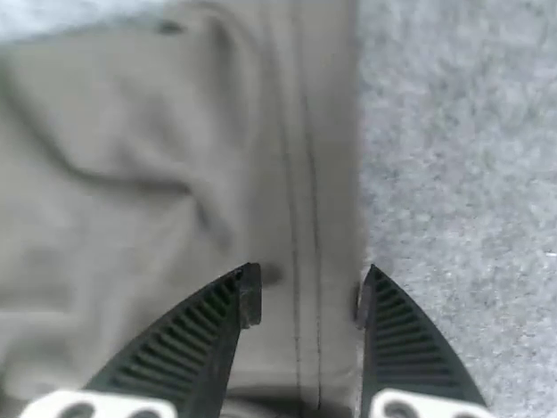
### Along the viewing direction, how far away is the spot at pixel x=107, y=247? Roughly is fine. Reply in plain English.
0.13 m, roughly.

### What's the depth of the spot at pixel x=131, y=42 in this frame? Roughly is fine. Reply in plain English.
Looks like 0.11 m.

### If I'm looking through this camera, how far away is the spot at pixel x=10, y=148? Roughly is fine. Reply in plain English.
Roughly 0.12 m from the viewpoint.

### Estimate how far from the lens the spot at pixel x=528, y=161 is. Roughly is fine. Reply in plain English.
Looks like 0.12 m.

